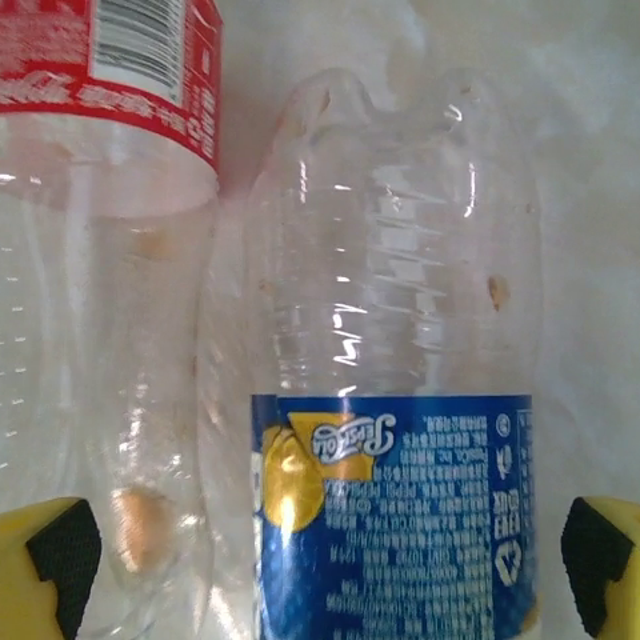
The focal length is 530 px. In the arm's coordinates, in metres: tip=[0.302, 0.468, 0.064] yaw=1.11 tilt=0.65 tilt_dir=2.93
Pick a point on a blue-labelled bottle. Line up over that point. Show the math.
Blue-labelled bottle: at (396, 296)
Going straight down, the gripper lands at: (333, 523)
Gap right in the picture ≈ 0.010 m
Gap up in the picture ≈ 0.052 m
Picture right, in the arm's axes = (cos(yaw), sin(yaw)) = (cos(1.11), sin(1.11)) = (0.445, 0.896)
Picture up, in the arm's axes = (-sin(yaw), cos(yaw)) = (-0.896, 0.445)
Move = gap right × picture right + gap up × picture up = 0.010 × (0.445, 0.896) + 0.052 × (-0.896, 0.445) = (-0.042, 0.032) m
New position = tip + move = (0.302, 0.468) + (-0.042, 0.032) = (0.260, 0.500) m
Distance to move = √((-0.042)² + 0.032²) = 0.053 m
Lined up to begin with (within 0.02 m)? 0.053 ≥ 0.02, so no
